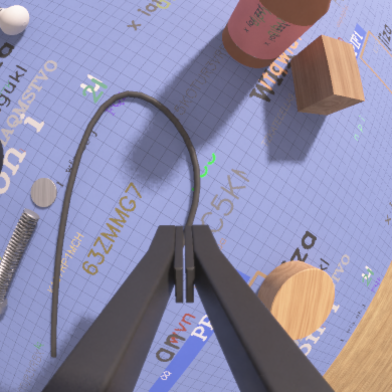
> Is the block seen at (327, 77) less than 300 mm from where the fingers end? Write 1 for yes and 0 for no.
1
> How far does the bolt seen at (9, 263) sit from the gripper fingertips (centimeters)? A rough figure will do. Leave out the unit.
12
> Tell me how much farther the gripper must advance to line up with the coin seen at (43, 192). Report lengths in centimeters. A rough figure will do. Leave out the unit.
6
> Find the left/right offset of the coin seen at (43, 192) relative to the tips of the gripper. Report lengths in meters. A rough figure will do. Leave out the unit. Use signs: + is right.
-0.09
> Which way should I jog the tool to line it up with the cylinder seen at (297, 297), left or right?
right
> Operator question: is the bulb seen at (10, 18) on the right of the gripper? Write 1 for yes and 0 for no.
0
